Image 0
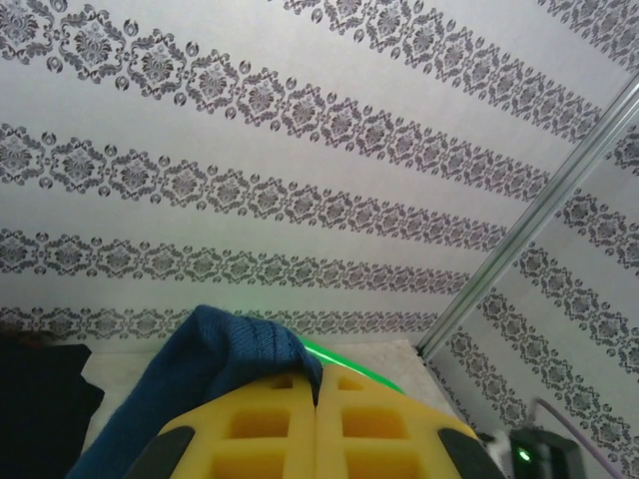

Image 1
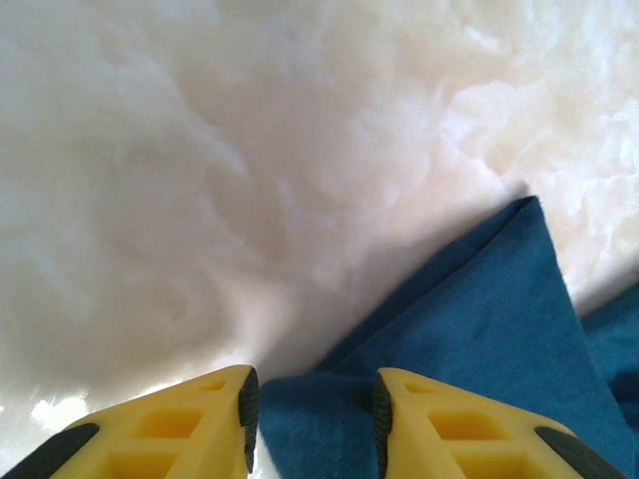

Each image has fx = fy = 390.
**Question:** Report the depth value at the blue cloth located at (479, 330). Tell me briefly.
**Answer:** The blue cloth located at (479, 330) sits about 12.7 cm away.

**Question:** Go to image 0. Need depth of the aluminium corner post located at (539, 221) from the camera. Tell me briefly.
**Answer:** The camera is 80.8 cm from the aluminium corner post located at (539, 221).

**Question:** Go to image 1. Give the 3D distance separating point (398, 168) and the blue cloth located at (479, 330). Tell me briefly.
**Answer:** Somewhere around 5.9 cm.

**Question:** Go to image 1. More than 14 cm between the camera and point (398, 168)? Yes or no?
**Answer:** no

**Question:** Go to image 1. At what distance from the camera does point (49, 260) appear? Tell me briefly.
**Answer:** Maybe 8.3 cm.

